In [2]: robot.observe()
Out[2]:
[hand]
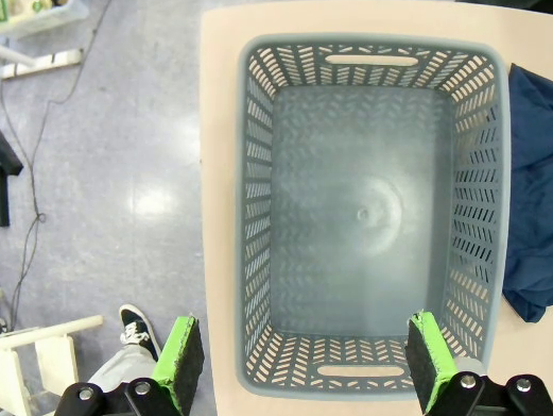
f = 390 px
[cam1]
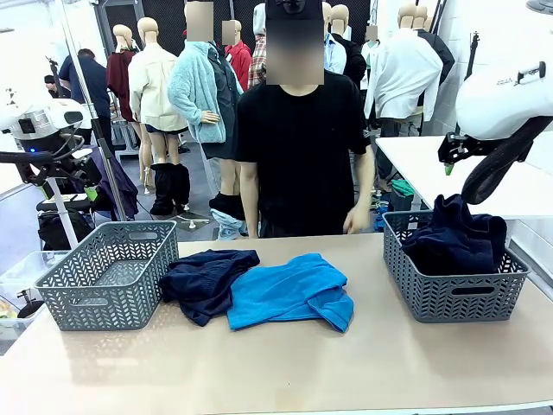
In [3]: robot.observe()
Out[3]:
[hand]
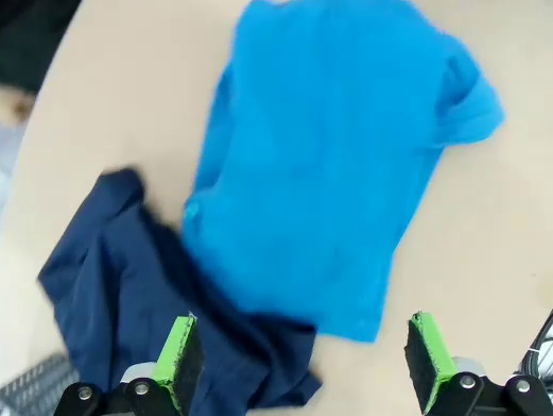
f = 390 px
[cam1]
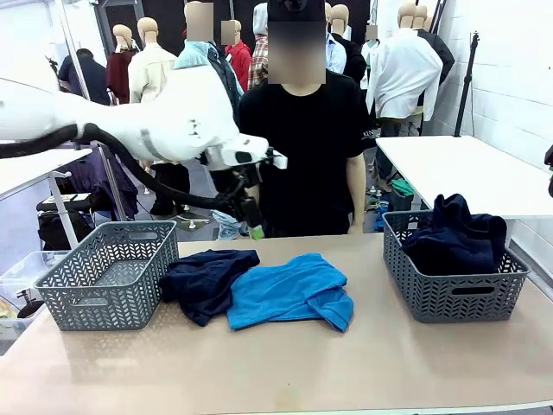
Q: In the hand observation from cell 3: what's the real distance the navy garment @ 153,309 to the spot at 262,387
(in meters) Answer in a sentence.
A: The direct distance between the navy garment @ 153,309 and the spot at 262,387 works out to 0.12 m.
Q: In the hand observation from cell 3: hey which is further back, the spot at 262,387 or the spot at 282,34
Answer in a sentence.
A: Of the spot at 262,387 and the spot at 282,34, the one farther from the camera is the spot at 262,387.
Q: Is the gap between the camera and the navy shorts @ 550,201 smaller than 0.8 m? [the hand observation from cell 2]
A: Yes
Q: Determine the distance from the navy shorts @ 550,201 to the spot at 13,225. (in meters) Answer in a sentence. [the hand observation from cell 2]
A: As the crow flies, the navy shorts @ 550,201 to the spot at 13,225 is 1.84 m.
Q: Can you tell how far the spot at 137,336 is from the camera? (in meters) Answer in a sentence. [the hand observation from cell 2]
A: Looking through the camera, the spot at 137,336 is about 1.29 m away.
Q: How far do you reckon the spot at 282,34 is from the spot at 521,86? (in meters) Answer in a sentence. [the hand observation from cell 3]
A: Measured point to point, the spot at 282,34 and the spot at 521,86 are 0.24 m apart.
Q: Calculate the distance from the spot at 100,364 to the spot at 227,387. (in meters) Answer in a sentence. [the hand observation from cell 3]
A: The spot at 227,387 lies at a distance from the spot at 100,364 of about 0.13 m.
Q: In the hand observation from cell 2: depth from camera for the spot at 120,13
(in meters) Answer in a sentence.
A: The distance between the lens and the spot at 120,13 is 1.32 m.
